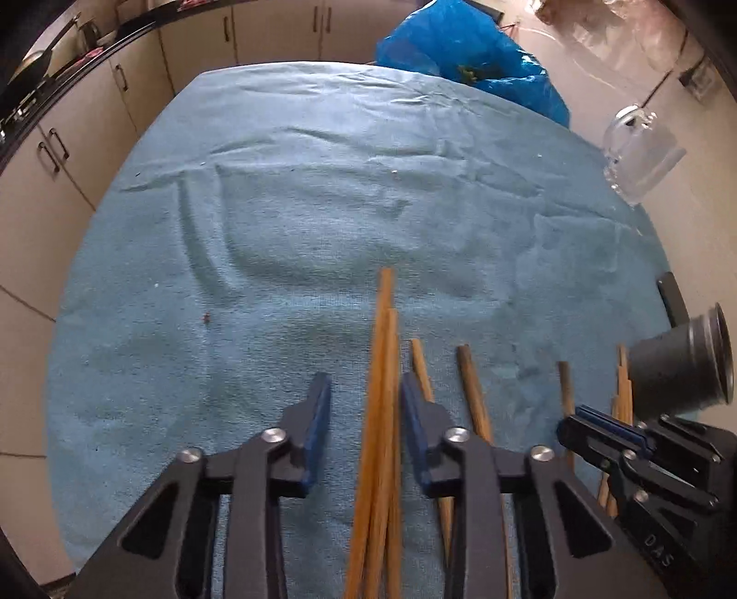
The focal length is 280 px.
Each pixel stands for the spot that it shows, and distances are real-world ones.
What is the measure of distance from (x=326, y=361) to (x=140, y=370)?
0.10 meters

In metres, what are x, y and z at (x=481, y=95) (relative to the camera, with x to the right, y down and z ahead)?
(0.154, -0.285, 0.275)

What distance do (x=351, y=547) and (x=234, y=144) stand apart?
10.62 inches

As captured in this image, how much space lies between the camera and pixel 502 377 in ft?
0.46

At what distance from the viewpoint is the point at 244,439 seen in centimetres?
11.2

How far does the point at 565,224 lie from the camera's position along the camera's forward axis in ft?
0.66

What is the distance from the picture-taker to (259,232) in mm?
151

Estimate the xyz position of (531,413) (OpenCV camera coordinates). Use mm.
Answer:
(96, 61, 136)

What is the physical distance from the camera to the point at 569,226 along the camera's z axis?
0.20m

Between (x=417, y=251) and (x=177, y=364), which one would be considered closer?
(x=177, y=364)

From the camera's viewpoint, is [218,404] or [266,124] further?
[266,124]

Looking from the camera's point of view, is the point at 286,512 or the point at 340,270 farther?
the point at 340,270

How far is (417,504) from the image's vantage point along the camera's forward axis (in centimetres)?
11.2

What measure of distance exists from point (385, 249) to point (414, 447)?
0.358ft

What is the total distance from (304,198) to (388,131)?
0.346ft

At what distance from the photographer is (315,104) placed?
209mm

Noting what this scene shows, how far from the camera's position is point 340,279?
0.15 meters

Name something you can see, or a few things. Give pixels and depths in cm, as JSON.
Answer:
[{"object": "blue towel", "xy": [323, 206], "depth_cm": 16.4}]
